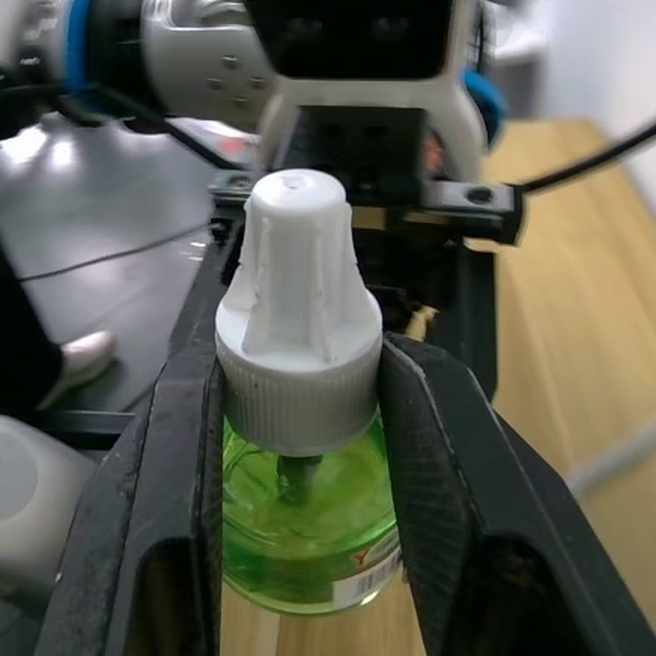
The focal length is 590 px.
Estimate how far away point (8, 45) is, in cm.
24.8
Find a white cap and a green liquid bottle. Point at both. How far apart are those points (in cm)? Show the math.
White cap: at (298, 316), depth ≈ 8.4 cm
Green liquid bottle: at (312, 549), depth ≈ 10.5 cm
Gap in the image plane ≈ 4.3 cm
Depth gap = 10.5 − 8.4 = 2.1 cm
Total distance = √(gap in the image plane² + depth gap²) = √(4.3² + 2.1²) = 4.8 cm
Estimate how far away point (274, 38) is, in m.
0.127
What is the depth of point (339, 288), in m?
0.085
